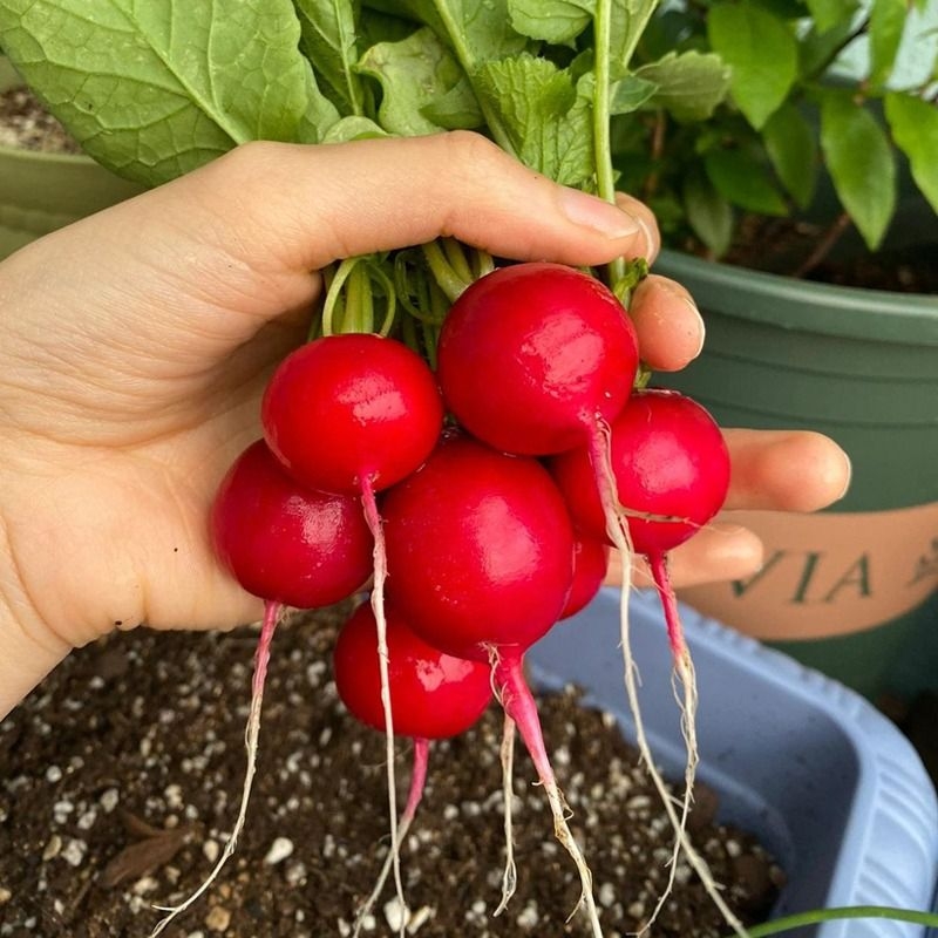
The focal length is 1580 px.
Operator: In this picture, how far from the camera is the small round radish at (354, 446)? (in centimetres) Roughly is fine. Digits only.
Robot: 24
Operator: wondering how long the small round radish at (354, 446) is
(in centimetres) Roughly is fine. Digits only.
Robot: 9
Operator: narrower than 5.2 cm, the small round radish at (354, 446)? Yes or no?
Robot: yes
